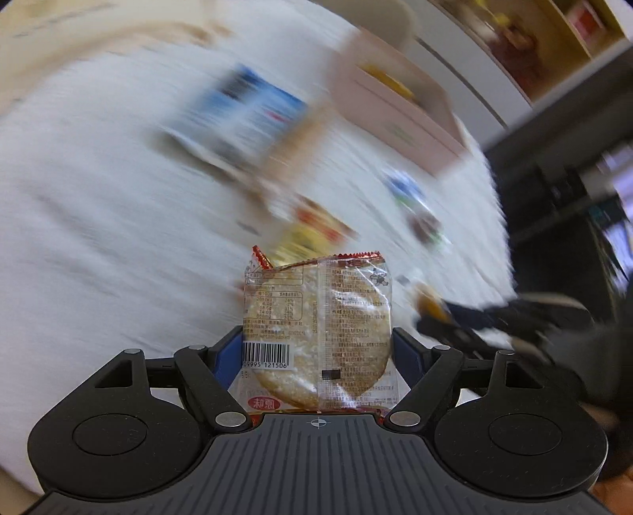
1. Does point (240, 94) lie farther from the camera than point (75, 382)? (yes/no)
yes
2. Does point (532, 190) lie farther from the camera than point (82, 243)? (yes/no)
yes
3. Does point (392, 113) lie farther from the camera than point (258, 198)? (yes/no)
yes
4. What's the depth to point (247, 94) (cm)? Round it.
approx. 25 cm
5. Next, the distance between point (240, 94) and point (532, 190). [cm] Round it.
approx. 221 cm
6. Now find how far point (258, 198) is from point (82, 243). [cm] Round it.
approx. 14 cm
7. Point (75, 382) from point (392, 113), distance (cm)? Round it.
approx. 40 cm
